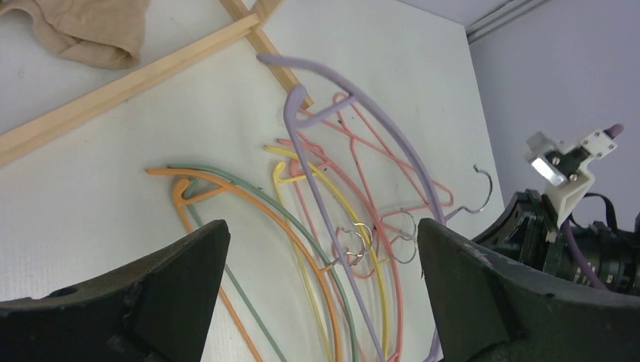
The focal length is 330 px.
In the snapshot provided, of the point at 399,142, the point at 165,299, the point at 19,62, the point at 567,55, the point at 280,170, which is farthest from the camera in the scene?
the point at 567,55

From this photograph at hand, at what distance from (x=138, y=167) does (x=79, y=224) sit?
0.257ft

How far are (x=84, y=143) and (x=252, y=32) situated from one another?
0.821 feet

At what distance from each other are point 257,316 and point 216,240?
311 millimetres

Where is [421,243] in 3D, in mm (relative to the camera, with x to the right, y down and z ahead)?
(43, 26, 140)

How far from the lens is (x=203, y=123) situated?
1.355 ft

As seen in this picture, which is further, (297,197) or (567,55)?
(567,55)

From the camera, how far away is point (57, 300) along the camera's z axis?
0.065 m

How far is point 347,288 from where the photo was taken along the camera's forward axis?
1.609ft

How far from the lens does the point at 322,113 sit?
520 millimetres

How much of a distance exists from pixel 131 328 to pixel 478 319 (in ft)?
0.283

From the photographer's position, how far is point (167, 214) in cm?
37.1

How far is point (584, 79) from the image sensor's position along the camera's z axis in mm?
686

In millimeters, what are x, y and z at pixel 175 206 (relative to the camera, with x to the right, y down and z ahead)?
(-161, 28, 373)

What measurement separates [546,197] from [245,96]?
36.5 centimetres

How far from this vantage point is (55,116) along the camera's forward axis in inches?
11.53

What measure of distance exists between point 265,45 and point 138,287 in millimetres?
438

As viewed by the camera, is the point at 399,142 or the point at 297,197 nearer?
the point at 297,197

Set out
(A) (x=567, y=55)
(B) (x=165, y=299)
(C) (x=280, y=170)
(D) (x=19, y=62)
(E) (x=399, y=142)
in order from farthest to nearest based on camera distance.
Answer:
1. (A) (x=567, y=55)
2. (E) (x=399, y=142)
3. (C) (x=280, y=170)
4. (D) (x=19, y=62)
5. (B) (x=165, y=299)

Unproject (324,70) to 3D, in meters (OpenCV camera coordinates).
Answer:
(0.008, -0.179, 0.539)

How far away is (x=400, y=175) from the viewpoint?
1.963 feet

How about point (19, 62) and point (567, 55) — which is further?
point (567, 55)

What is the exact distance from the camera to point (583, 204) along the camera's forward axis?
704 mm
